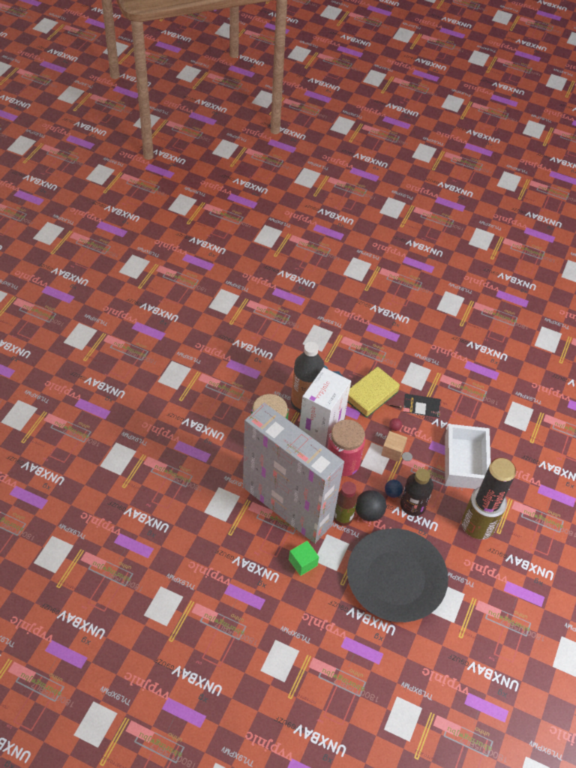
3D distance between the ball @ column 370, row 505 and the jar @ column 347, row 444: 0.14 m
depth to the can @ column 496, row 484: 1.85 m
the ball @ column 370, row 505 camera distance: 1.98 m
